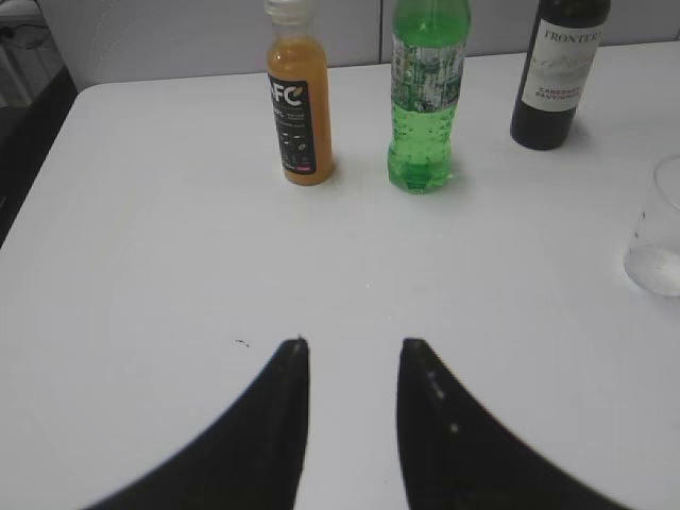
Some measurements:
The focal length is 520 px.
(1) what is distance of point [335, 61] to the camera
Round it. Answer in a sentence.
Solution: Point [335, 61] appears at a camera distance of 70 centimeters.
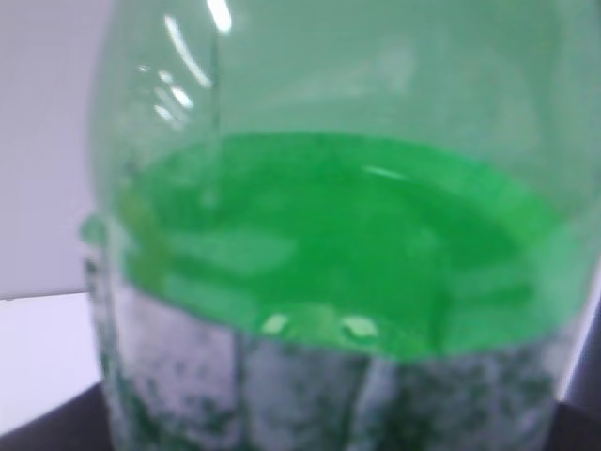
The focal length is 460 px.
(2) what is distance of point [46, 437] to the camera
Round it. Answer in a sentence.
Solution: Point [46, 437] appears at a camera distance of 6 centimeters.
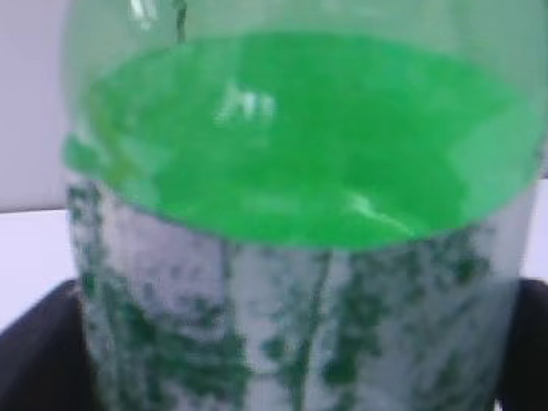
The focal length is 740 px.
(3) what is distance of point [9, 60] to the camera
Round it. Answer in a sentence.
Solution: Point [9, 60] appears at a camera distance of 34 centimeters.
